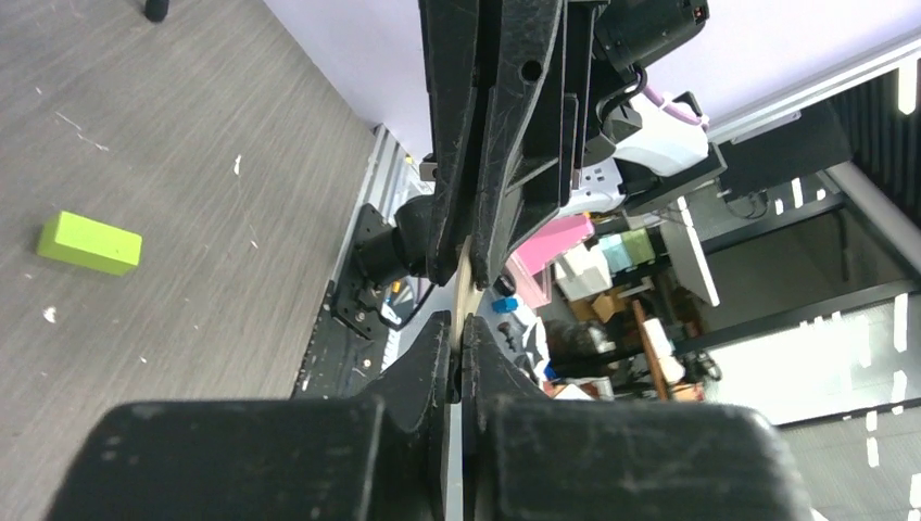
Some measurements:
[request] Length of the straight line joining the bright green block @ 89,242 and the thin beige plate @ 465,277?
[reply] ~29.5 cm.
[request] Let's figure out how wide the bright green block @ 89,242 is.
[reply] ~3.2 cm.
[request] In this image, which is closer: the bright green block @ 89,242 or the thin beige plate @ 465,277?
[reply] The thin beige plate.
